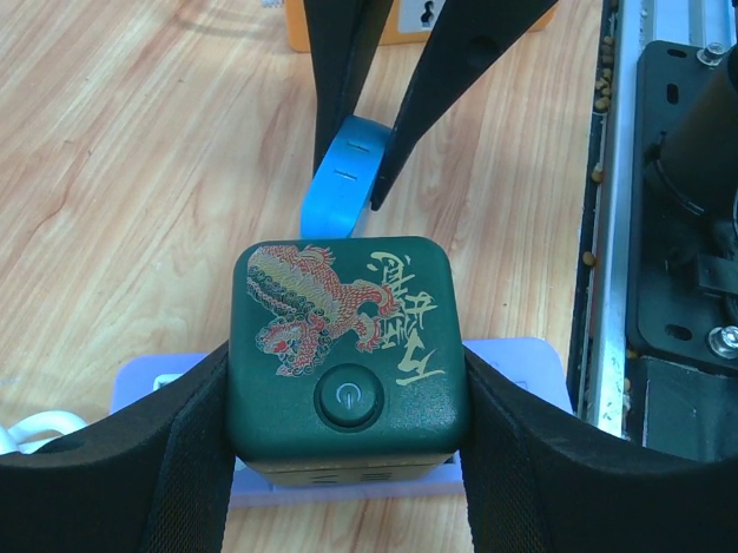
(1) Would the purple power strip survive a crop that discards everything to the right of the gripper?
Solution: no
(2) If someone slid the purple power strip farther out on the gripper's same side, would it move right or left as seen by the camera?
Solution: right
